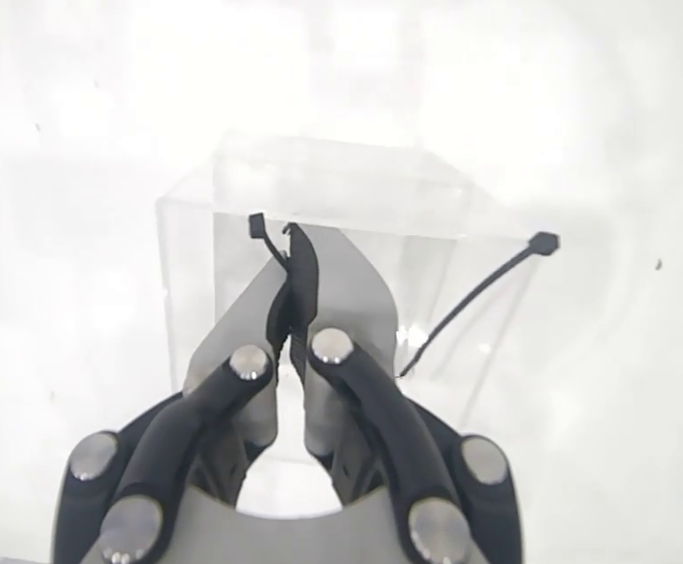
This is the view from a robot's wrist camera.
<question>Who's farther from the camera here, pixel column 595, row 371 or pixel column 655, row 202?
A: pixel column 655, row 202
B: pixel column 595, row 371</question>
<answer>B</answer>
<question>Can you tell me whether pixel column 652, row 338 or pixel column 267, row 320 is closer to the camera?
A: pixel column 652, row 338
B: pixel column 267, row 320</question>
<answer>B</answer>
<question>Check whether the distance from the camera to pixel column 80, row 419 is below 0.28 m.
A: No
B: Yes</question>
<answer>B</answer>
